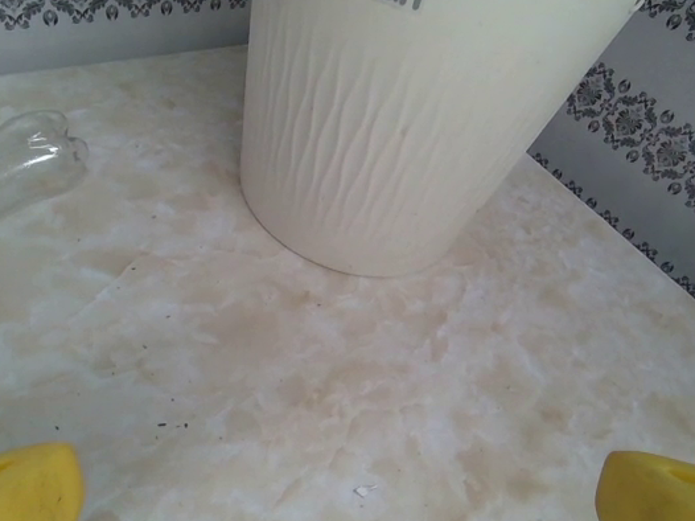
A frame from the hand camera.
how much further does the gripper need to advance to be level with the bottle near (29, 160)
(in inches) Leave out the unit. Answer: 11.8
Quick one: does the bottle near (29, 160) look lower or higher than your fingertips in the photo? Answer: higher
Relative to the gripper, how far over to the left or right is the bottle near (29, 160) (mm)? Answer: 223 to the left
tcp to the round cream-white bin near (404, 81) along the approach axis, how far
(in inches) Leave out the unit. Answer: 10.1
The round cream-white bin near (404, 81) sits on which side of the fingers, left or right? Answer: right
